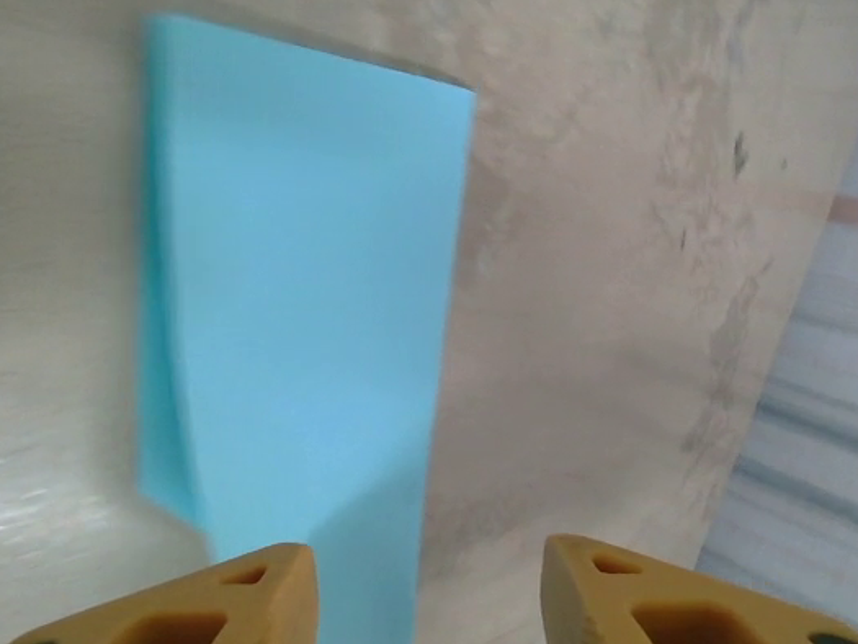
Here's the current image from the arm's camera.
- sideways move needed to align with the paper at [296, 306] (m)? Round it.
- About 0.03 metres left.
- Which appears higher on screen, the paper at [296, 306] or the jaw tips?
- The paper at [296, 306] is higher in the shot.
